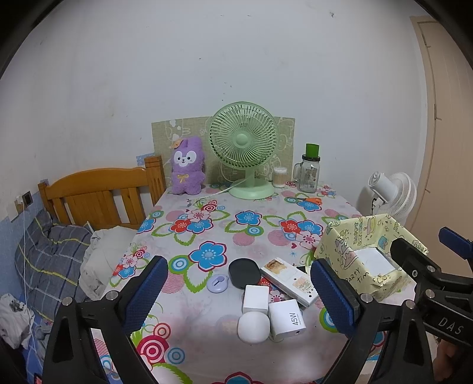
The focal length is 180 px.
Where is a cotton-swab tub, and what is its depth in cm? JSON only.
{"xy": [280, 177], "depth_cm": 70.3}
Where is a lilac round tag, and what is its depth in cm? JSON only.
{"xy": [218, 282], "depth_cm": 30.4}
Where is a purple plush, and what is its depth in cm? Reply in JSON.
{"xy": [187, 165], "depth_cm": 63.5}
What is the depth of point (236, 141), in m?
0.499
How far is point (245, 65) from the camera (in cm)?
55.5
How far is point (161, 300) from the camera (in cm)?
27.0
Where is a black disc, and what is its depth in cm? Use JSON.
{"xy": [244, 272], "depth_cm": 31.8}
